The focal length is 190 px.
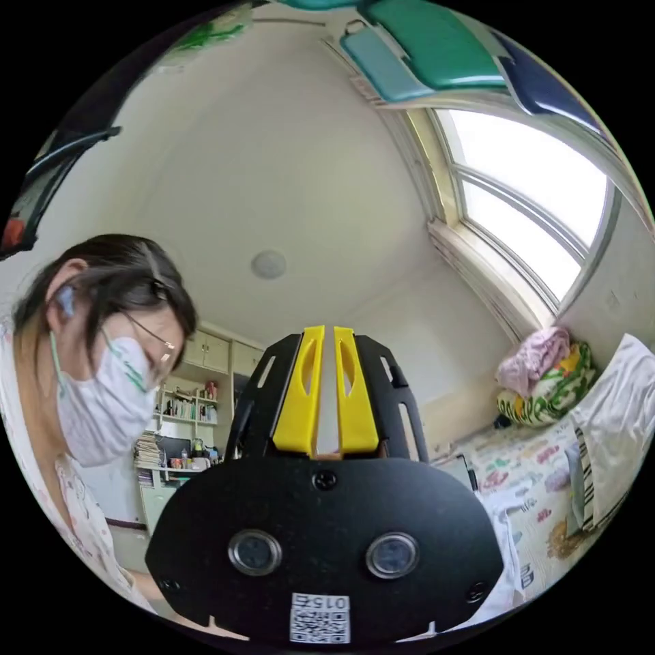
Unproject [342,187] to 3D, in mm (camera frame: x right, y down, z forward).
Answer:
(238, -1906, 2086)

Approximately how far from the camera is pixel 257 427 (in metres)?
0.063

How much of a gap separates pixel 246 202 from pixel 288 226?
0.652 metres

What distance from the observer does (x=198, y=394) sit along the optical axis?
2.852 meters

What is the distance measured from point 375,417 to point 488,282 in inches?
121.28

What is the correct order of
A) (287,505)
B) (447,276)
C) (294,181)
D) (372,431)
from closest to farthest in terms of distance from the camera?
1. (287,505)
2. (372,431)
3. (294,181)
4. (447,276)

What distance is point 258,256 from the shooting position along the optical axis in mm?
2644

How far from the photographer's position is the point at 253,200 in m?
2.001

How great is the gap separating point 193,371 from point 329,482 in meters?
3.596

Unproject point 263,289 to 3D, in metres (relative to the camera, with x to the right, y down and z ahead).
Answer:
(-1.038, -0.752, 3.124)

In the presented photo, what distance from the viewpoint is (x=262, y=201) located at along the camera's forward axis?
2036mm

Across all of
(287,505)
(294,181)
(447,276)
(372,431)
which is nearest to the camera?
(287,505)

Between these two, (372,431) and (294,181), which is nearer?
(372,431)

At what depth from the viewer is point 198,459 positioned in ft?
6.471

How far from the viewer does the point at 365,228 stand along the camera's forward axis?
261.6cm

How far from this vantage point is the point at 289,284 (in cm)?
318.0

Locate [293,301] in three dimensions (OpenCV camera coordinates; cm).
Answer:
(-57.3, -59.1, 349.8)

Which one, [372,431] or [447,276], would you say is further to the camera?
[447,276]

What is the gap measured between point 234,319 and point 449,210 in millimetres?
4126

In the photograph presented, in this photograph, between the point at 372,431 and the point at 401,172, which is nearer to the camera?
the point at 372,431

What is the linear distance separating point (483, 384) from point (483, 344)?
0.605 meters

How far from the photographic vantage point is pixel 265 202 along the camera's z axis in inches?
81.17

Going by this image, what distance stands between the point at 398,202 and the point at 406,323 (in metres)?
1.996
